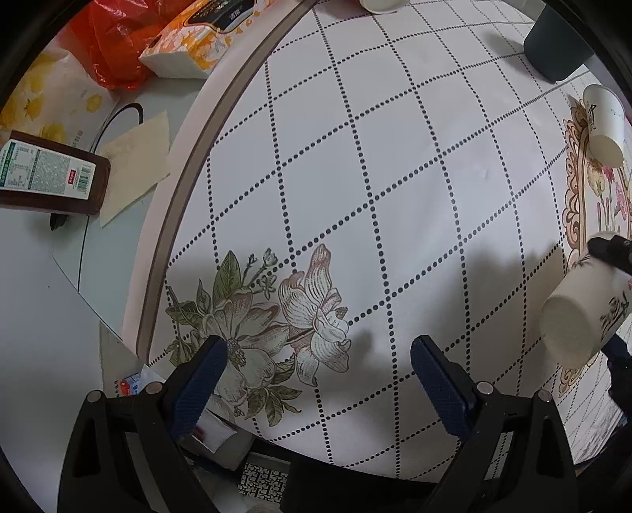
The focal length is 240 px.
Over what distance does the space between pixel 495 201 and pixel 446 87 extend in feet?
0.34

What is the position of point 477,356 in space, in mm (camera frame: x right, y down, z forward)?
(120, 67, 144)

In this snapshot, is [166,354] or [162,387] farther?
[166,354]

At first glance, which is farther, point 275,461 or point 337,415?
point 275,461

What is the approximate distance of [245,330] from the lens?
0.550 feet

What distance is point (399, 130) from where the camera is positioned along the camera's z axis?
5.76 inches

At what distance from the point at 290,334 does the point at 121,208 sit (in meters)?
0.22

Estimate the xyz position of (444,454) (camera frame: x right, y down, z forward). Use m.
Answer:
(0.115, 0.170, 0.148)

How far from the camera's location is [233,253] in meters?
0.17

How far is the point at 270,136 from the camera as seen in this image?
16.0 cm

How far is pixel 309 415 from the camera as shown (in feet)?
0.53

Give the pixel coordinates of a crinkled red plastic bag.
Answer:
[107, 43]

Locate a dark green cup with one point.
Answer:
(557,43)

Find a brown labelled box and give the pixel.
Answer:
(47, 174)

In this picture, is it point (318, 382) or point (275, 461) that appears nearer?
point (318, 382)

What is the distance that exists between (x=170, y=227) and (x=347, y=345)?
16.9cm

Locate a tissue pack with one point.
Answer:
(190, 43)

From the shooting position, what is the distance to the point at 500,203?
0.14 meters

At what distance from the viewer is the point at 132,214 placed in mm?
184

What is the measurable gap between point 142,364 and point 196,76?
0.73 metres

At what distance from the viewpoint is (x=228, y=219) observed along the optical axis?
166 mm
